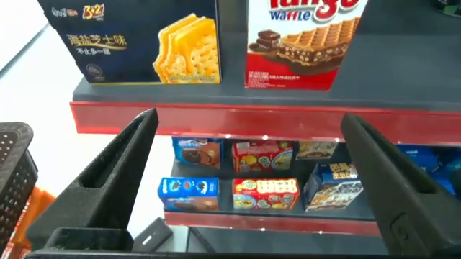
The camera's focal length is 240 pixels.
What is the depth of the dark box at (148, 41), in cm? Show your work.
Real size: about 15.7 cm
Opposite edges: (63, 41), (218, 41)
Apparent size = 218 - 63 = 155 px
Depth = focal length * real size / apparent size = 240 * 15.7 / 155 = 24.3 cm
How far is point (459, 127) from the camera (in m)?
0.26
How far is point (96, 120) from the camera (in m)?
0.28
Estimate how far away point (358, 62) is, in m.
0.29
